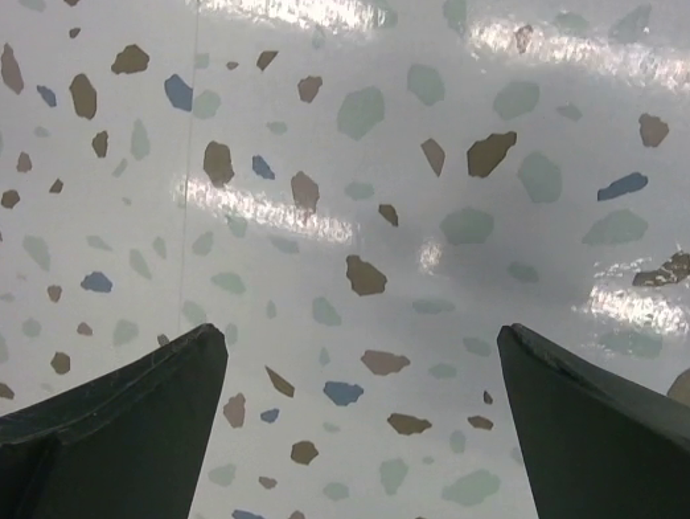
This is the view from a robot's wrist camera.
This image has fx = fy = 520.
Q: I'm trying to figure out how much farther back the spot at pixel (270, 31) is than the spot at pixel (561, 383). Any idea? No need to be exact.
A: 95 mm.
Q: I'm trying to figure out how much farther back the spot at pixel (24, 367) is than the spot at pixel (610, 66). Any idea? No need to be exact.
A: 134 mm.
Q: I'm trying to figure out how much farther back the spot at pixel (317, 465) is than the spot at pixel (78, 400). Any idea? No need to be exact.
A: 159 mm.
